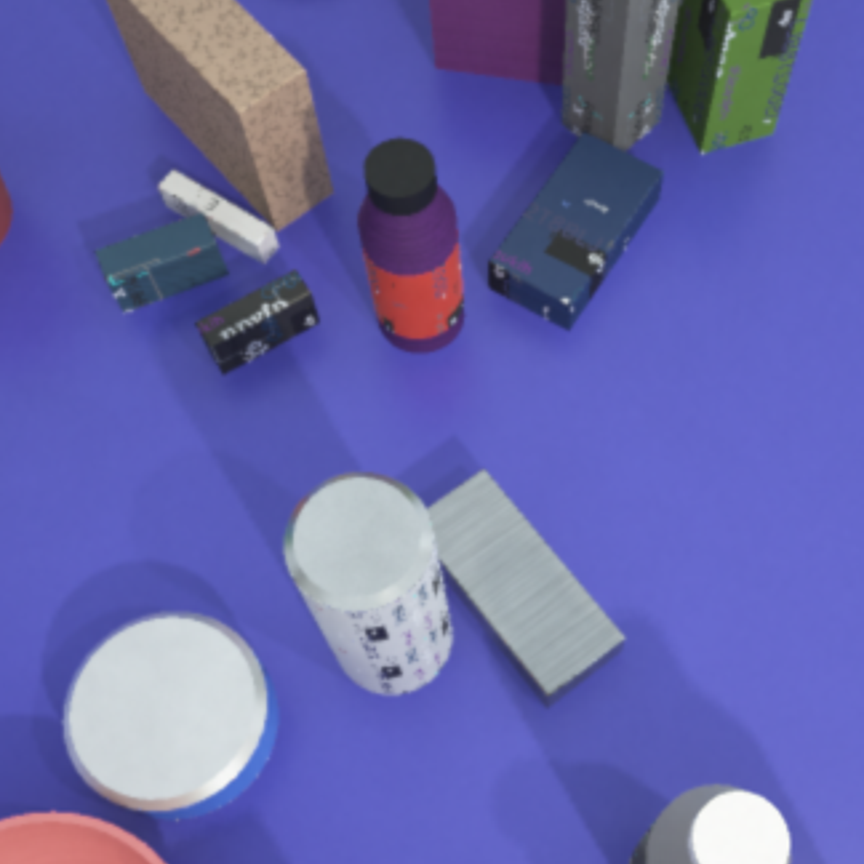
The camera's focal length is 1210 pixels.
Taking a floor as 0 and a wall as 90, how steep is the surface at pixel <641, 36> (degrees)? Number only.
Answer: 90
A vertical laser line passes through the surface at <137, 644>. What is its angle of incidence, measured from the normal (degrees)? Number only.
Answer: 1
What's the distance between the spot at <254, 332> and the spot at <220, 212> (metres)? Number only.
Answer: 0.076
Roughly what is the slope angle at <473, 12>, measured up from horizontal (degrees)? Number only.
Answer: 90
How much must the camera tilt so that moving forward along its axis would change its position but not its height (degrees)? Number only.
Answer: 64
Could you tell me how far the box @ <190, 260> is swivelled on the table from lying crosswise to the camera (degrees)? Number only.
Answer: 22
